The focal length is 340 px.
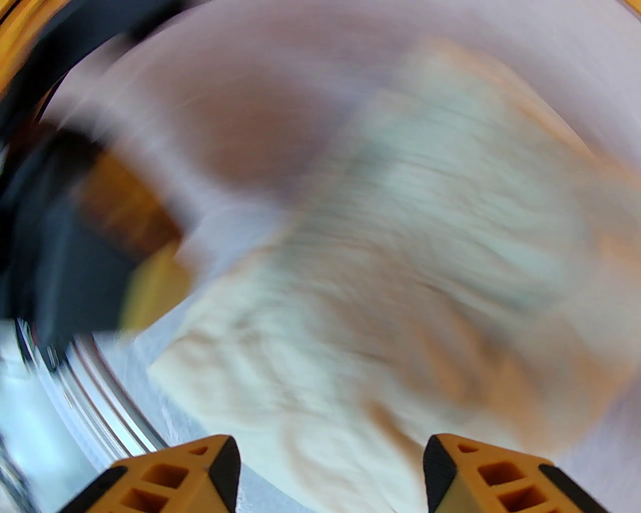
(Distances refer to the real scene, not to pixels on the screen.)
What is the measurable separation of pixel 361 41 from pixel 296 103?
0.252ft

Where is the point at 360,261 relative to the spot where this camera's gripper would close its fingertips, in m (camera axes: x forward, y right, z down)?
(0.109, 0.021, -0.055)

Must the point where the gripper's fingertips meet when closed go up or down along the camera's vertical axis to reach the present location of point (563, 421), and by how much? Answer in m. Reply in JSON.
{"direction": "down", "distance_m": 0.046}

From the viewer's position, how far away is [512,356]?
17.1 cm

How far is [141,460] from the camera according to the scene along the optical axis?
2.46 inches

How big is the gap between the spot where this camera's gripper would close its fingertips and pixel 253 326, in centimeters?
12.3

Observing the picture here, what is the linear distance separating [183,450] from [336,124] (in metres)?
0.21

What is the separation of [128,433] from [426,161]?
33.3 cm

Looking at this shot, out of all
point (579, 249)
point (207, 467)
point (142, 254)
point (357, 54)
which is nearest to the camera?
point (207, 467)

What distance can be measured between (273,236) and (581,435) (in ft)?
0.84

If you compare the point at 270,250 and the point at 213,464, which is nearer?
the point at 213,464

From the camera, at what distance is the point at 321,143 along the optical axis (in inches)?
8.47

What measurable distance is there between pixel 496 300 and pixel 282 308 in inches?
5.11

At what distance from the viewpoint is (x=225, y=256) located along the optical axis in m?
0.23

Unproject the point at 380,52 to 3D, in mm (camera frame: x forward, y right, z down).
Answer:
(210, 44, -166)

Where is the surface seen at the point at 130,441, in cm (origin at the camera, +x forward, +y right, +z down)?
(24.3, -17.9, 15.8)

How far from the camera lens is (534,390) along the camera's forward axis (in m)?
0.16

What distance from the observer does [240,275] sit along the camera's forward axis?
0.698 ft

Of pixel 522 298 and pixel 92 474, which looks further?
pixel 92 474

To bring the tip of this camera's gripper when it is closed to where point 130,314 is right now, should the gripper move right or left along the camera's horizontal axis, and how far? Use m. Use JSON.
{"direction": "left", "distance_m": 0.068}

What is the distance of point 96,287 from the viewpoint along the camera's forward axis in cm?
8.8

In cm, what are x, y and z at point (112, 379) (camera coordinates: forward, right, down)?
(25.1, -19.2, 9.8)

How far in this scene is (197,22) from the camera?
0.26 m

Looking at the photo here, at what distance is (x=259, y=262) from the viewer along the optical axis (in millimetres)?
213

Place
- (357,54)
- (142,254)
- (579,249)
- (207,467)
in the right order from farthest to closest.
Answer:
(357,54)
(579,249)
(142,254)
(207,467)

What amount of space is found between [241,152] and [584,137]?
0.848ft

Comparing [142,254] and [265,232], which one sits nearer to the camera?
[142,254]
